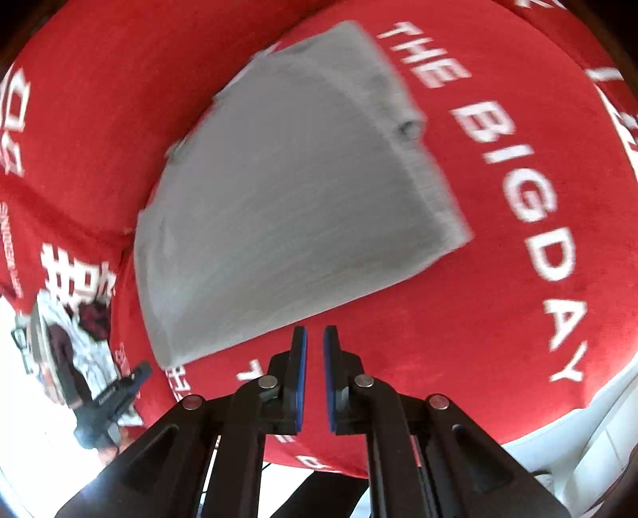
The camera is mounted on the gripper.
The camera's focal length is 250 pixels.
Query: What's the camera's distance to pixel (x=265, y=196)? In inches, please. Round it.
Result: 7 inches.
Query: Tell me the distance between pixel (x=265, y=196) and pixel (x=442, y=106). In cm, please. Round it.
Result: 15 centimeters.
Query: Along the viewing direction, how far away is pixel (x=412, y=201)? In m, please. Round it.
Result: 0.13 meters.
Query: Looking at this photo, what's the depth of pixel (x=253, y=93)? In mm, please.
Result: 203 millimeters.
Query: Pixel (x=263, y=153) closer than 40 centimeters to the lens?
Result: Yes.
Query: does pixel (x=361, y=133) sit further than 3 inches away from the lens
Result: Yes.
